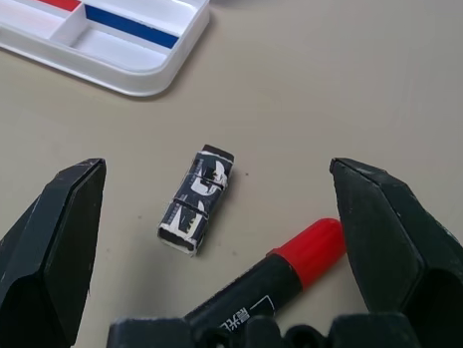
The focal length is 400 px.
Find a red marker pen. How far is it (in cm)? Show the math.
Position in the image: (294, 265)
Endpoints: (257, 264), (286, 303)
Span in the image = √((286 - 257)² + (303 - 264)²) = 49 px
Real span ≈ 1.7 cm
Distance = focal length × real span / span in the image = 400 × 1.7 / 49 = 13.9 cm
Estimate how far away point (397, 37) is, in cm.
24.2
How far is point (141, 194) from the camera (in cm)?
17.1
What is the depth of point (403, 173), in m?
0.186
